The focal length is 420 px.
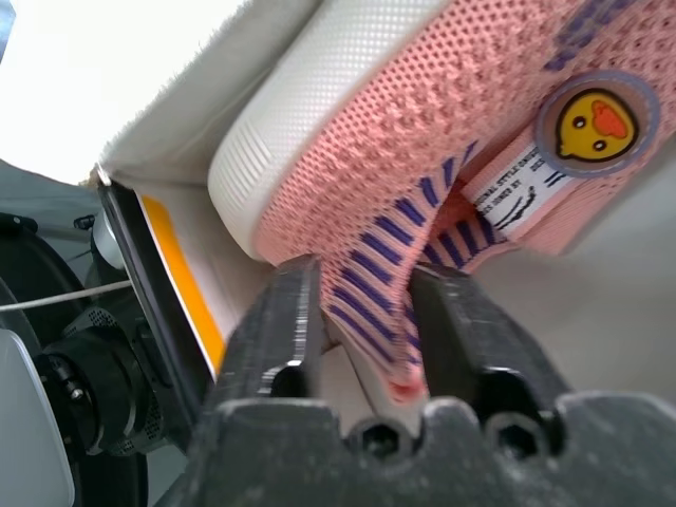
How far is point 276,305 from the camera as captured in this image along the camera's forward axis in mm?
76

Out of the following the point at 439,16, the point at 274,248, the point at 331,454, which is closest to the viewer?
the point at 331,454

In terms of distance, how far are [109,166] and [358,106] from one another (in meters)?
0.066

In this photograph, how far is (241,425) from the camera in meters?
0.054

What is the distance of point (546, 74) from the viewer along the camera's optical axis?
0.094 meters

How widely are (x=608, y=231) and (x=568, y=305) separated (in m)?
0.025

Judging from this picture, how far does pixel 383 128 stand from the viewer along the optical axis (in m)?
0.090

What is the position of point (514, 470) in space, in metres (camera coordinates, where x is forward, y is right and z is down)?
(0.047, 0.021, 0.025)

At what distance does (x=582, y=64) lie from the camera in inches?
3.93

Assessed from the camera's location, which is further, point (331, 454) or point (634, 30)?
point (634, 30)

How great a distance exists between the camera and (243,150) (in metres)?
0.105

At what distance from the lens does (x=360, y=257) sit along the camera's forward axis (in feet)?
0.337

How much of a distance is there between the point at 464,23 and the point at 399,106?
1.9 cm

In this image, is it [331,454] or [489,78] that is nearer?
[331,454]

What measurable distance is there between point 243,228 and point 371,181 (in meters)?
0.039

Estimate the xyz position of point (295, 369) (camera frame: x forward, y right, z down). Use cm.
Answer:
(6.3, -0.6, 1.8)

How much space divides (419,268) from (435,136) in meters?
0.031

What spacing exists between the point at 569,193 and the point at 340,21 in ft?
0.261

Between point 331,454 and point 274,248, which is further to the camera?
point 274,248

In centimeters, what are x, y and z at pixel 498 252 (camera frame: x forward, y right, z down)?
(13.4, 5.4, 0.0)

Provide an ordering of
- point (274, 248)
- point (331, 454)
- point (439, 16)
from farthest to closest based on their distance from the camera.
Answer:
point (274, 248)
point (439, 16)
point (331, 454)

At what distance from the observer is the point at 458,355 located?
0.224 feet

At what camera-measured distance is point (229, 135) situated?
108 millimetres
